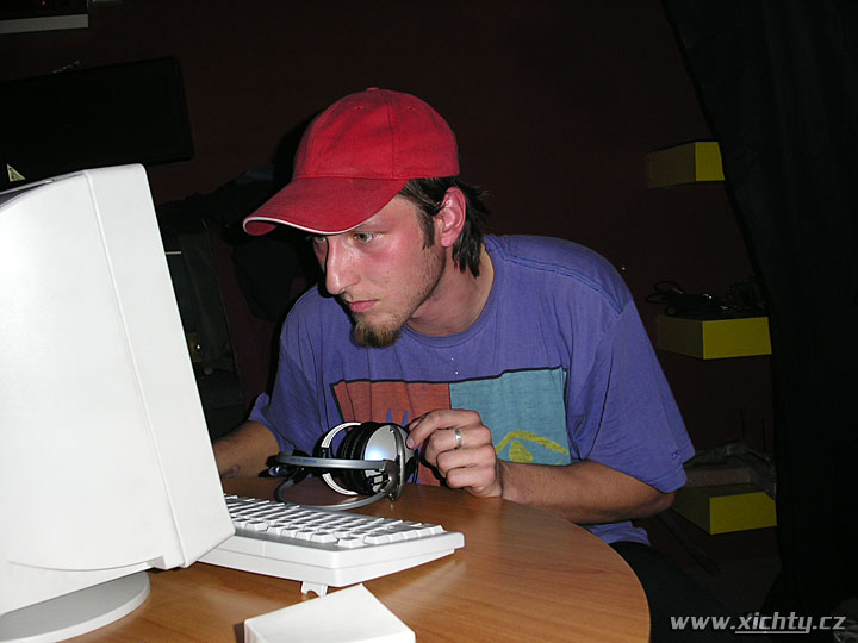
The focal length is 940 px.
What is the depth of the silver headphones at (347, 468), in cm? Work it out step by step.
Opposite edges: (275, 490), (417, 460)
True size ≈ 17.0 cm
Size in pixels = √((417 - 275)² + (490 - 460)²) = 145 px
Distance from the camera = focal length · true size / size in pixels = 940 · 17.0 / 145 = 110.2 cm
